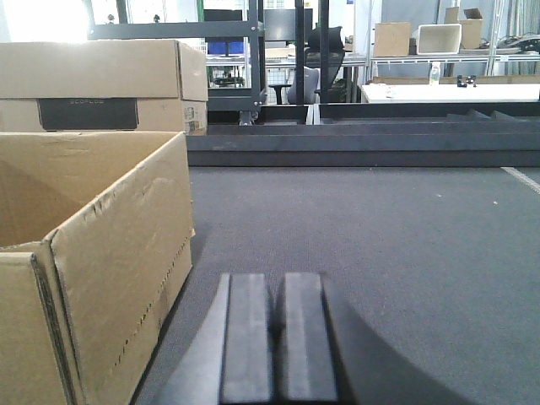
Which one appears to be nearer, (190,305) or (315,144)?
(190,305)

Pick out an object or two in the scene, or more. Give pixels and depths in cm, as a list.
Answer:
- carton (94, 245): 29.1 cm
- conveyor (380, 228): 68.6 cm

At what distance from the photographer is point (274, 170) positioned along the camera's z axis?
0.964 meters

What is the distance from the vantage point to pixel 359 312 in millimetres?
488

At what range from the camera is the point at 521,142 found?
926 mm

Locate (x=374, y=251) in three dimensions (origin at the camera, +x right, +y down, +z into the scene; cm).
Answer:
(15.4, 9.3, 61.7)

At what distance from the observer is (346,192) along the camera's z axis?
831 mm

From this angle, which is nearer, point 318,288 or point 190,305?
point 318,288

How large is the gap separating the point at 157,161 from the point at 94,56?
65.4 cm

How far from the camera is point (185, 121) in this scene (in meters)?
1.007

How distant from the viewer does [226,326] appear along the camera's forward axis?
0.289 feet

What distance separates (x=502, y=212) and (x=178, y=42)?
746mm

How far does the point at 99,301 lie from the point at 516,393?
0.363 metres

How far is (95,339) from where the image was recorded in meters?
0.296

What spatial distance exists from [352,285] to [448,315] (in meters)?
0.116

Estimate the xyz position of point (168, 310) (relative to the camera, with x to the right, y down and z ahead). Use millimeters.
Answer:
(-115, 139, 479)

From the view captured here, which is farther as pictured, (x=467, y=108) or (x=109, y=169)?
(x=467, y=108)

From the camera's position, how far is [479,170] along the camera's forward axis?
91.6 cm
